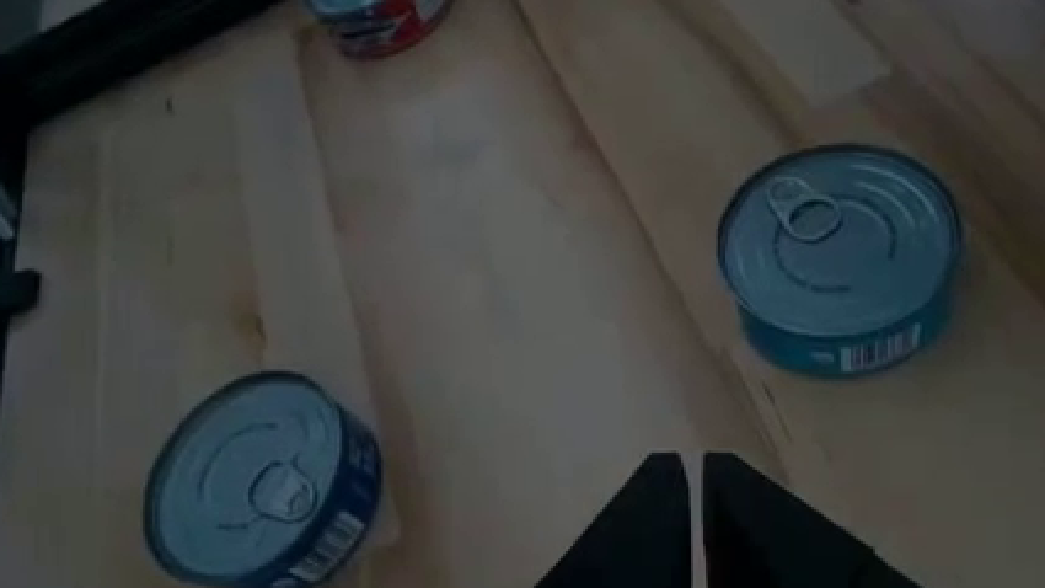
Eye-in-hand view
**Is the teal tin at (839, 254) too wide to fit between the fingers when they open to 5 centimeters? Return a boolean.**
true

**Using the blue tin at (271, 483) as the anchor, say whether the teal tin at (839, 254) is right or left of it in the image.**
right

**Which way, up or down in the image, would the teal tin at (839, 254) have to slide to end up at the blue tin at (271, 483)?**
down

